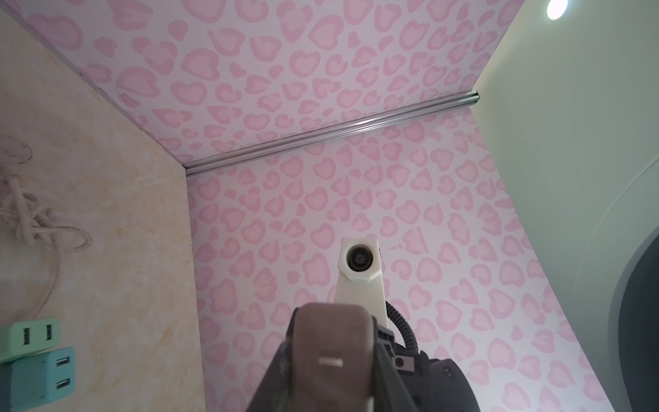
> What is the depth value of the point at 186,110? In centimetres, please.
61.6
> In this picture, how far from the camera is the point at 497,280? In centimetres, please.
71.5
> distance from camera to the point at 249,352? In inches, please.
26.0
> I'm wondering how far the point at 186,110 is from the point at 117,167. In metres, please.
0.207
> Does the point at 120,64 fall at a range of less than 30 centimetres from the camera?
no
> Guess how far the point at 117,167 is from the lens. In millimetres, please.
480
